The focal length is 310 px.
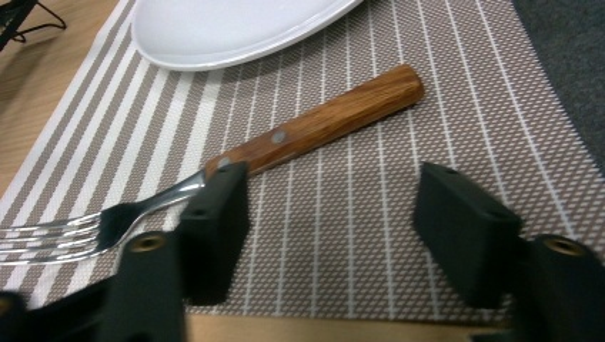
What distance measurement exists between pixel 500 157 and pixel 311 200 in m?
0.069

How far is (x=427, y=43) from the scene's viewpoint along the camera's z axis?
0.145 metres

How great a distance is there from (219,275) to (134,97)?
177 millimetres

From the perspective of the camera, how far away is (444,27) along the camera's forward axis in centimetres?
14.6

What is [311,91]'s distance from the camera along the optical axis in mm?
153

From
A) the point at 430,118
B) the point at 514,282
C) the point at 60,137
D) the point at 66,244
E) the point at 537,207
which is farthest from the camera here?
the point at 60,137

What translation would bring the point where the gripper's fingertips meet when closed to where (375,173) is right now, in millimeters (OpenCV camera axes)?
(20, -6, 8)

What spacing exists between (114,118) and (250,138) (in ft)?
0.358

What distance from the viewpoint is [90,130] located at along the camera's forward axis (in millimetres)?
203

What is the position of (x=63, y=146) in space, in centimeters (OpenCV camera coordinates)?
(-15.8, -1.6, 20.4)

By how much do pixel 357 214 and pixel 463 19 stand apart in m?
0.108

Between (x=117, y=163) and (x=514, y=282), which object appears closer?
(x=514, y=282)

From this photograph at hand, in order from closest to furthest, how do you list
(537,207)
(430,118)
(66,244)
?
(537,207) → (430,118) → (66,244)

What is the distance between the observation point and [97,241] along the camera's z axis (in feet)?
0.493

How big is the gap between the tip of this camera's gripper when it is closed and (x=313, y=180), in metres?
0.016

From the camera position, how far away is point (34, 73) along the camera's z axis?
0.282 m

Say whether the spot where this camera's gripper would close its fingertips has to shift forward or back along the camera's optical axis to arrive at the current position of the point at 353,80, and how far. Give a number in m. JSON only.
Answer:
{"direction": "forward", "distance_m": 0.036}

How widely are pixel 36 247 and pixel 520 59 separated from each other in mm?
248

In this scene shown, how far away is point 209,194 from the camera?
0.078 metres

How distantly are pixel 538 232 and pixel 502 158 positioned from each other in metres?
0.027

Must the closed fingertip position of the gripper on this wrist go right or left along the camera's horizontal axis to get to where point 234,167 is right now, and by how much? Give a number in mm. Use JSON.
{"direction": "left", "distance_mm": 29}

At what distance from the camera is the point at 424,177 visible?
3.32 inches

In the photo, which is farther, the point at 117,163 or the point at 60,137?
the point at 60,137

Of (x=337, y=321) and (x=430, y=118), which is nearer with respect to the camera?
(x=337, y=321)

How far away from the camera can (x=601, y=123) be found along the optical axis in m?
0.102

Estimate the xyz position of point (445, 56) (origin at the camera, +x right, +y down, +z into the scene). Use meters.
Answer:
(0.064, -0.051, 0.138)

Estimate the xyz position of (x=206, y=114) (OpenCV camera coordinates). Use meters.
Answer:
(-0.053, -0.031, 0.171)
